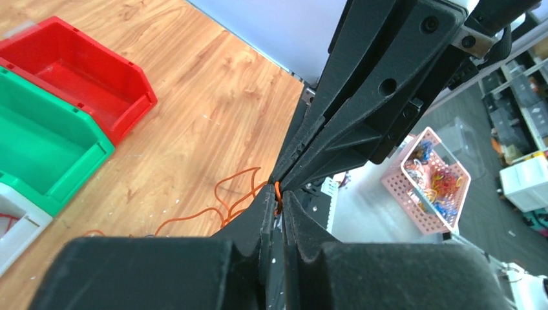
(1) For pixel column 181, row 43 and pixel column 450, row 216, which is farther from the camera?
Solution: pixel column 450, row 216
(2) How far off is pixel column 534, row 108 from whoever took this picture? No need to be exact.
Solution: 128 inches
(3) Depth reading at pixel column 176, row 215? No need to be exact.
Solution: 18 inches
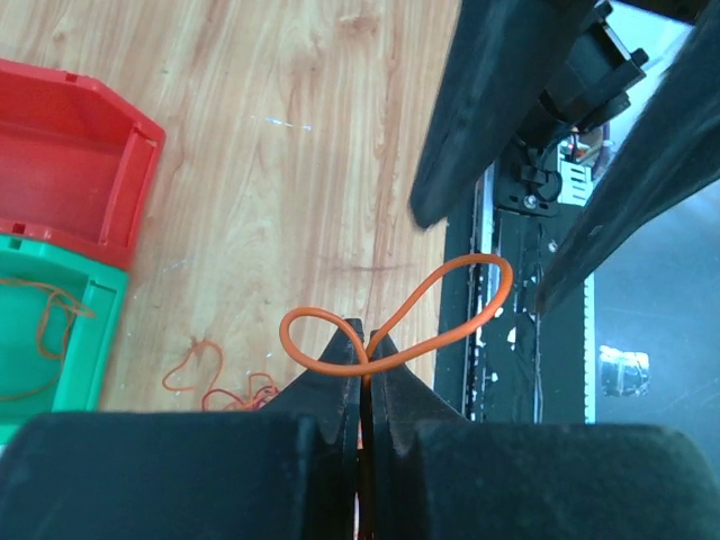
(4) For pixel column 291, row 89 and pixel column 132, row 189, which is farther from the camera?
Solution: pixel column 291, row 89
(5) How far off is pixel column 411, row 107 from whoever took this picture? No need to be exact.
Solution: 19 inches
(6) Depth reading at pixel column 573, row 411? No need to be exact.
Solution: 18 inches
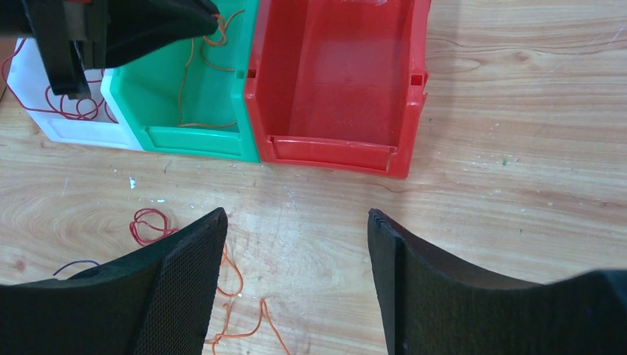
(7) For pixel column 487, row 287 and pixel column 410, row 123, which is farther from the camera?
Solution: pixel column 410, row 123
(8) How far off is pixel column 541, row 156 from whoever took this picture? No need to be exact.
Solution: 10 inches
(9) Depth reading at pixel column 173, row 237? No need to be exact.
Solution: 4 inches
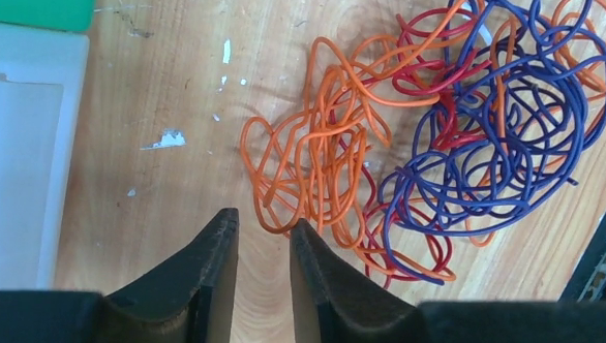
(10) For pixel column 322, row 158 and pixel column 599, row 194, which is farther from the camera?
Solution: pixel column 599, row 194
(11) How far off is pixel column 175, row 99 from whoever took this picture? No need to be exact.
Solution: 7 inches
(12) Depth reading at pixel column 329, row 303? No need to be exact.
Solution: 3 inches
